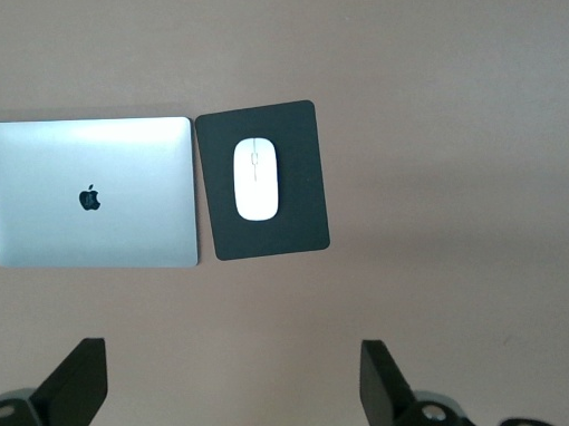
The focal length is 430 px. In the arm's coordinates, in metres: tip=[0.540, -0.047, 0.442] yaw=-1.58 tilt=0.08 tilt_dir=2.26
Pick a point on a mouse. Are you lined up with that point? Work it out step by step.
Mouse: pixel (257, 178)
Going straight down, the gripper lands at: (271, 201)
Offset right in the picture: about -0.017 m
Offset up in the picture: about 0.031 m
Picture right, in the arm's axes = (cos(yaw), sin(yaw)) = (cos(-1.58), sin(-1.58)) = (-0.009, -1.000)
Picture up, in the arm's axes = (-sin(yaw), cos(yaw)) = (1.000, -0.009)
Move = offset right * picture right + offset up * picture up = -0.017 * (-0.009, -1.000) + 0.031 * (1.000, -0.009) = (0.031, 0.017) m
Target = tip + move = (0.540, -0.047) + (0.031, 0.017) = (0.571, -0.030) m
Distance to move = sqrt(0.031^2 + 0.017^2) = 0.035 m
Lined up (within 0.02 m)? 0.035 >= 0.02, so no
